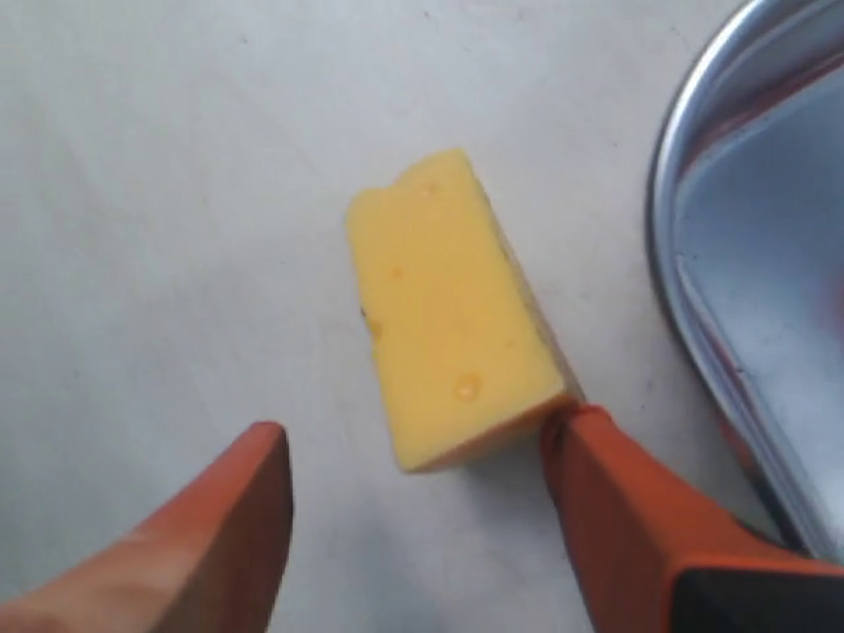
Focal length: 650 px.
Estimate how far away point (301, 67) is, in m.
0.157
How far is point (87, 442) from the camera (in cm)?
17.4
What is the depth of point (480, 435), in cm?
10.6
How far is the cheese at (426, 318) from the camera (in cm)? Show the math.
Real size ≈ 2.9 cm
Endpoints: (374, 344), (520, 274)
Apparent size = √((520 − 374)² + (344 − 274)²) = 162 px
Depth = focal length × real size / apparent size = 650 × 2.9 / 162 = 11.6 cm
